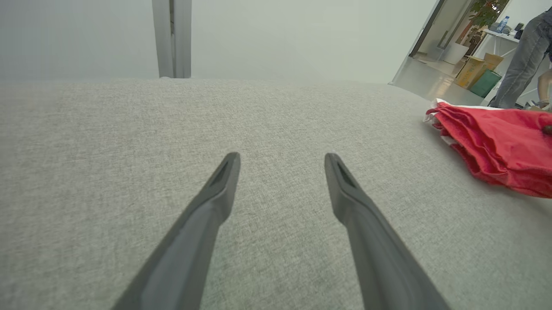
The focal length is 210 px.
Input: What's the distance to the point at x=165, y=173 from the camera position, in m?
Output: 0.137 m
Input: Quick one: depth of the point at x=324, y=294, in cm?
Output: 10.4 cm
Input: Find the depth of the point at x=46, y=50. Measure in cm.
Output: 37.9 cm
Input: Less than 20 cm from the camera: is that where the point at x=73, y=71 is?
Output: no
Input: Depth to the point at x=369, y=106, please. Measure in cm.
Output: 32.9 cm
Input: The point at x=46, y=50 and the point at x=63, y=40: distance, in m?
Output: 0.037 m
